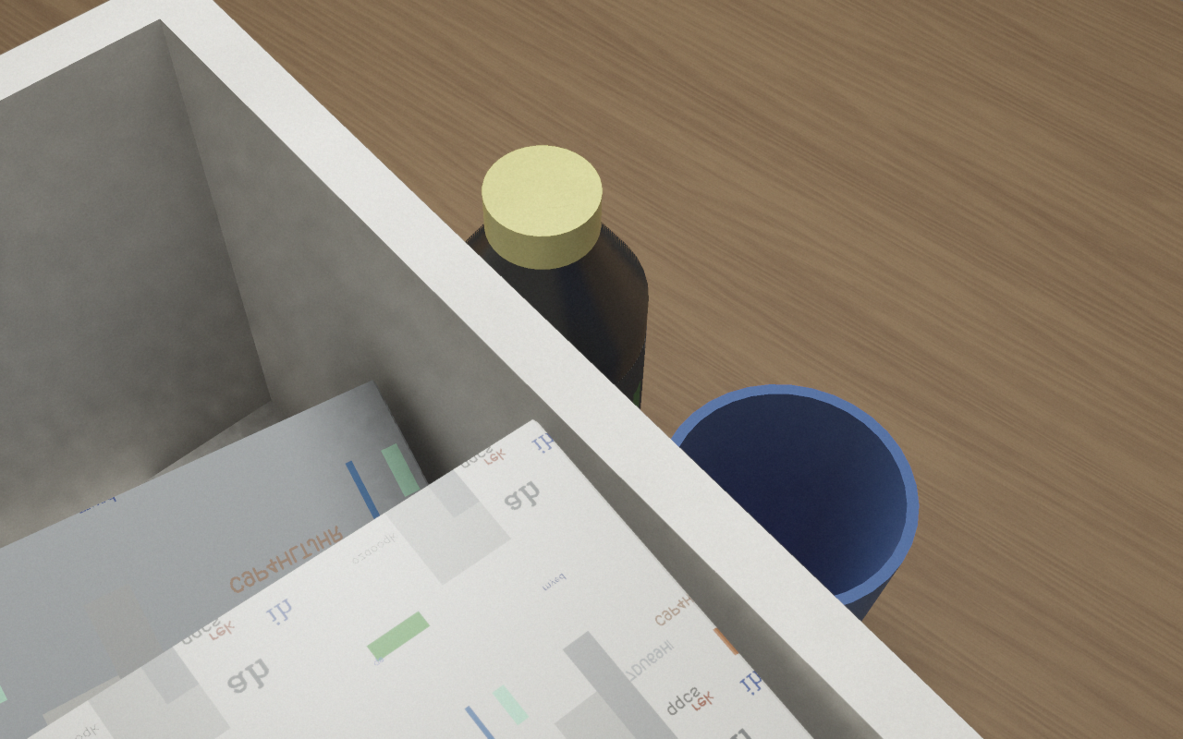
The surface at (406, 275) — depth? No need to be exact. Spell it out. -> three hundred twenty-four millimetres
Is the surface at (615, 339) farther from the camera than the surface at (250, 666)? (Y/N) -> Y
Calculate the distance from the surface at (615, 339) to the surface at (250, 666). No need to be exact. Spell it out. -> one hundred sixty-four millimetres
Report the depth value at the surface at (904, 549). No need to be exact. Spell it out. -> three hundred sixty-nine millimetres
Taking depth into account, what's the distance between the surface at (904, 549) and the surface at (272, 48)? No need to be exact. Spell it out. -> three hundred fifty-one millimetres
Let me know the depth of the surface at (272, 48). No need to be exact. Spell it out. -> five hundred ninety-seven millimetres
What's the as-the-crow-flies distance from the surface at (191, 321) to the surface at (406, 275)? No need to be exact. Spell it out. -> one hundred forty-three millimetres
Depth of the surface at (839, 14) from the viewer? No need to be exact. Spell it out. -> six hundred thirteen millimetres
